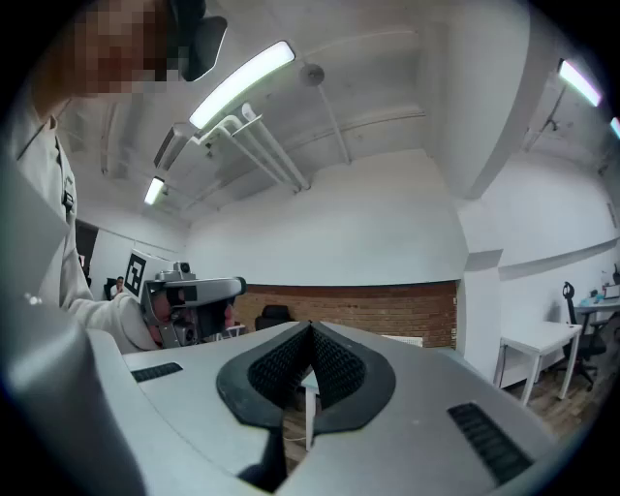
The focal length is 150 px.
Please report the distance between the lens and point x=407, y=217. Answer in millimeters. 1278mm
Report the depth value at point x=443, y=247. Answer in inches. 42.0in
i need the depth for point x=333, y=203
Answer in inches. 65.2in
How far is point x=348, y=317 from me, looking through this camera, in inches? 55.5in
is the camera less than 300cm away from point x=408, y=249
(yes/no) Yes
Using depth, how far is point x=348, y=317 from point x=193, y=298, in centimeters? 153.3cm
